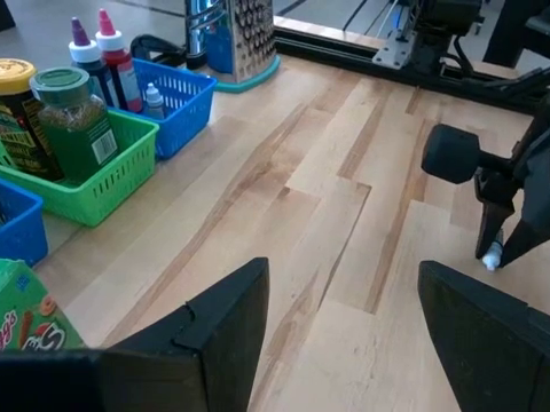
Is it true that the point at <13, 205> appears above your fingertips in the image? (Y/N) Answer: Y.
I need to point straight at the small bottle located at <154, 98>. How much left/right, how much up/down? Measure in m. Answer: Move the gripper 0.200 meters to the left and 0.029 meters up.
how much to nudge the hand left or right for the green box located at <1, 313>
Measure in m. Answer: It's 0.143 meters to the left.
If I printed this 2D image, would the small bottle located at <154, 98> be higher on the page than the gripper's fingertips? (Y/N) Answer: Y.
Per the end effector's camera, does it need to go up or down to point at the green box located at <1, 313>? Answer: Camera frame says down.
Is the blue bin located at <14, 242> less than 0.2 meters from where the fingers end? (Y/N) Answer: N
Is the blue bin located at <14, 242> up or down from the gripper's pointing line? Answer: To aim directly at the blue bin located at <14, 242>, the end effector must shift, in its own frame, down.
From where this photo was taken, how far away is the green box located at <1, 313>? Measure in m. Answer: The depth is 0.157 meters.
